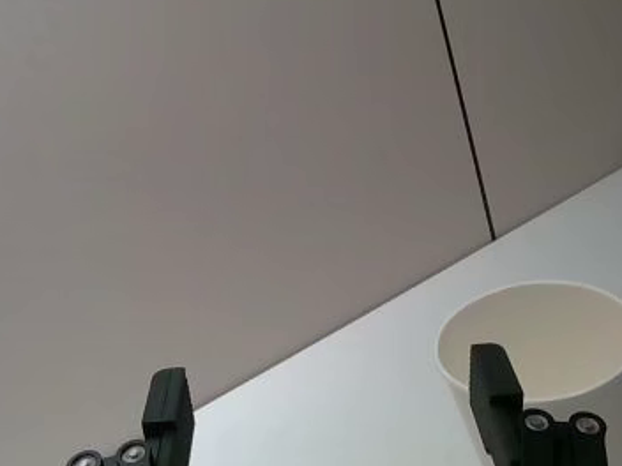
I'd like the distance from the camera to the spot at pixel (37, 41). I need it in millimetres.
411
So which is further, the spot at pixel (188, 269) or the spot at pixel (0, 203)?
spot at pixel (188, 269)
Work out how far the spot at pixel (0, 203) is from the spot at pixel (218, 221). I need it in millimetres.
144
